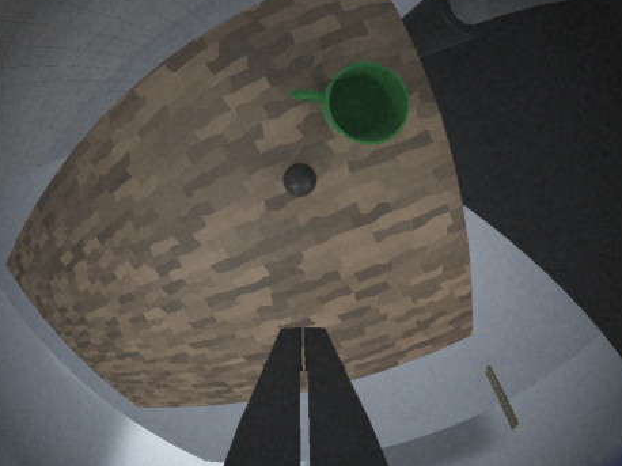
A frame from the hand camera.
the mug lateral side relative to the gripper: right
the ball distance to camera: 11.8in
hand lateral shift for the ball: left: 0.1in
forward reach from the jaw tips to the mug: 10.1in
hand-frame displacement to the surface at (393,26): right: 4.6in, up: 8.6in, forward: 10.2in
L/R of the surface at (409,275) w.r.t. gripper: right
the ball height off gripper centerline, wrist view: up: 0.4in
